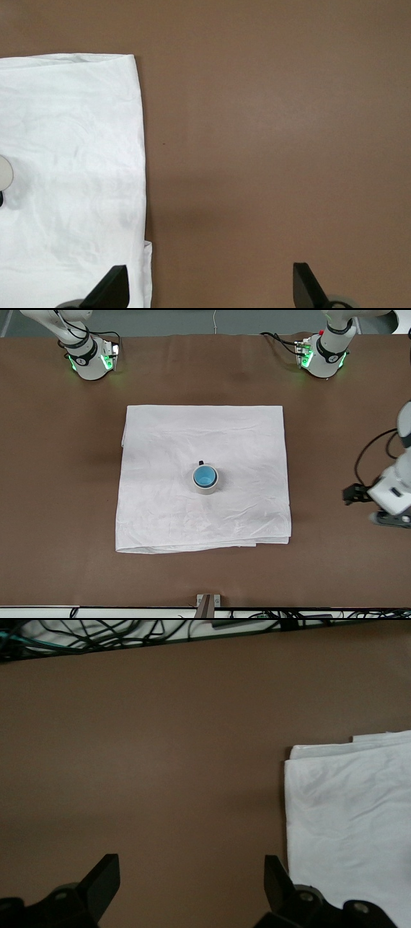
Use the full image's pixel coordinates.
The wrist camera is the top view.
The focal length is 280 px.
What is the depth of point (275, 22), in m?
0.582
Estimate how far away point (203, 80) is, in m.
0.596
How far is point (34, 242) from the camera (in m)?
0.621
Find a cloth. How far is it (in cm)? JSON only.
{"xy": [70, 180], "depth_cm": 61.6}
